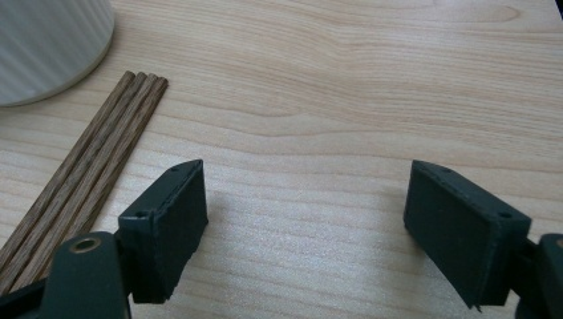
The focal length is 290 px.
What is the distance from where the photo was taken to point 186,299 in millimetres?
92

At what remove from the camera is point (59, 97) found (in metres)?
0.130

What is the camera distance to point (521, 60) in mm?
140

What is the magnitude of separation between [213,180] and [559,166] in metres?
0.137

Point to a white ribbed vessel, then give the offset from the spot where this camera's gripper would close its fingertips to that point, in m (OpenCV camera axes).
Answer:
[45,45], offset (-0.100, -0.051, -0.001)

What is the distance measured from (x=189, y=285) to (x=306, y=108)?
0.082 m

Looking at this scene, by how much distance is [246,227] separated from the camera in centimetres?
10.3

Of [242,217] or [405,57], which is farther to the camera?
[405,57]

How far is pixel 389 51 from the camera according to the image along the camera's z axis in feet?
0.469

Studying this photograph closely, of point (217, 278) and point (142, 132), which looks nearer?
point (217, 278)

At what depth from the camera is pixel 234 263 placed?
0.097 meters

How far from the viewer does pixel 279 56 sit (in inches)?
5.56

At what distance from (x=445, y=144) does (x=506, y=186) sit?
27 mm

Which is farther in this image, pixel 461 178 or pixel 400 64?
pixel 400 64

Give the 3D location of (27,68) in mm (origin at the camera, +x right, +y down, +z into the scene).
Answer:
(-99, -36, 112)

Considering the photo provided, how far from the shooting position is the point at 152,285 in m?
0.064

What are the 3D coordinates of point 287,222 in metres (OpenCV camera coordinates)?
(0.002, 0.023, 0.104)

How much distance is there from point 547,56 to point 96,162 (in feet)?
0.693
